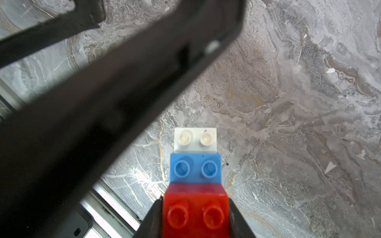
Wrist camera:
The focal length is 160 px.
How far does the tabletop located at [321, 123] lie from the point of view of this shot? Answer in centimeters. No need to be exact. The tabletop located at [321, 123] sits about 23 centimeters away.
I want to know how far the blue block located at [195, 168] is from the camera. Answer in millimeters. I'd estimate 92 millimeters.
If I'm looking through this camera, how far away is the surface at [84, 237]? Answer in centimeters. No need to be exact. Estimated at 23 centimeters.
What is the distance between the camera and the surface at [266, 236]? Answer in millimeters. It's roughly 218 millimeters from the lens.
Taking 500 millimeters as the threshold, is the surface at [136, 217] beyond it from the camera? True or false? False.
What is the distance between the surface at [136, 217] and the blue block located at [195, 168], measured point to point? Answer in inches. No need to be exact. Close to 7 inches.
